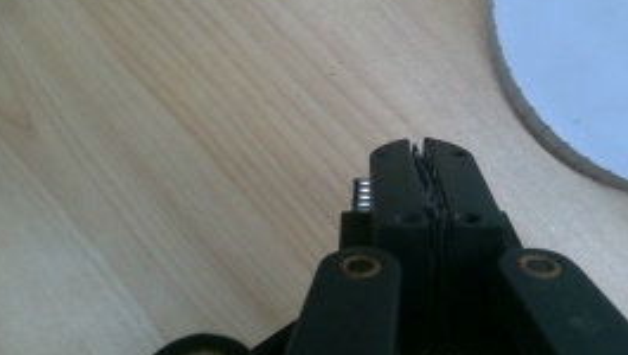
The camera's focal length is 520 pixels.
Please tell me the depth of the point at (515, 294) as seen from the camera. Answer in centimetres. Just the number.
6.5
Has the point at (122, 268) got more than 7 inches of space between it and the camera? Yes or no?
yes
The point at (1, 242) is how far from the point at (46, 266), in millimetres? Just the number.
26
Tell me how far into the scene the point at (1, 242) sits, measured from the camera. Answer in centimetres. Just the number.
25.8
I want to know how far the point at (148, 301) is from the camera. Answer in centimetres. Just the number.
24.1
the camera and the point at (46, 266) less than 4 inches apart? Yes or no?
no
